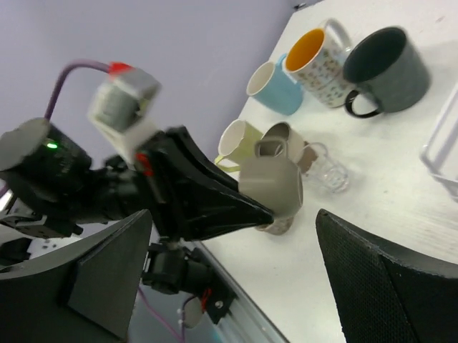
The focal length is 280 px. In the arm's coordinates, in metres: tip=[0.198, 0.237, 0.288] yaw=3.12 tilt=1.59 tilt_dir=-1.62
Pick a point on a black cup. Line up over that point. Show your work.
Black cup: pixel (388, 73)
Where the gripper would land: (442, 310)
Offset right in the picture ≈ 0.085 m (measured parallel to the ground, though from here the point appears left of the landing spot)
Offset up in the picture ≈ 0.250 m
Picture right, in the arm's axes = (cos(yaw), sin(yaw)) = (cos(3.12), sin(3.12)) = (-1.000, 0.022)
Picture up, in the arm's axes = (-sin(yaw), cos(yaw)) = (-0.022, -1.000)
Move = offset right × picture right + offset up × picture up = 0.085 × (-1.000, 0.022) + 0.250 × (-0.022, -1.000) = (-0.091, -0.248) m
Goal = tip + move = (0.198, 0.237) + (-0.091, -0.248) = (0.107, -0.011) m
Distance to move = √((-0.091)² + (-0.248)²) = 0.264 m
Lined up to begin with (within 0.02 m)? 0.264 ≥ 0.02, so no
